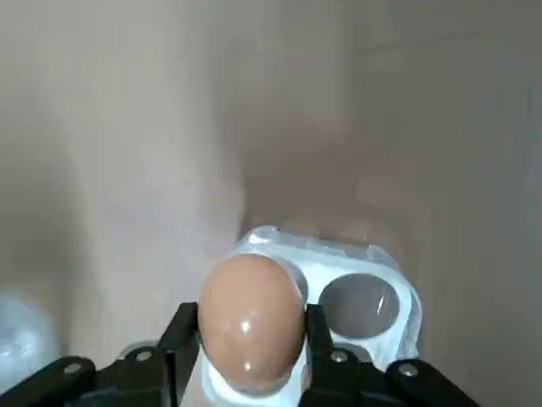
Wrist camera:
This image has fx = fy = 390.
> If I'm looking through this camera, how far away is point x=45, y=68? A rough figure will do.
Approx. 21 cm.
> How far into the scene is point x=525, y=15, counting from the camera? A rough figure will do.
Approx. 18 cm.
> How far off is point x=113, y=406 from whoever took this picture? A rough figure will do.
Approx. 8 cm.
> Between point x=89, y=267 and point x=189, y=23, which is further from where the shot was taken?
Point x=89, y=267.
> What's the z-distance of point x=366, y=314 from the camera? A rough figure will do.
Approx. 21 cm.
> Compute the depth of point x=441, y=189 in camera coordinates. A rough figure will do.
Approx. 20 cm.
